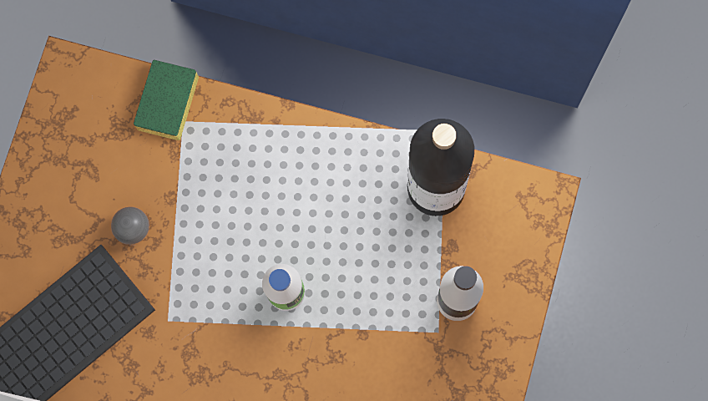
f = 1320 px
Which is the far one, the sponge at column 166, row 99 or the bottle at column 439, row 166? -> sponge
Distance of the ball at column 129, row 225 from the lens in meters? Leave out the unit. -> 1.95
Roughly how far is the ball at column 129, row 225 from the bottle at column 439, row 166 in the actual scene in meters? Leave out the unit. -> 0.50
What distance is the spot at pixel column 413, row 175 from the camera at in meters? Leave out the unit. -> 1.82
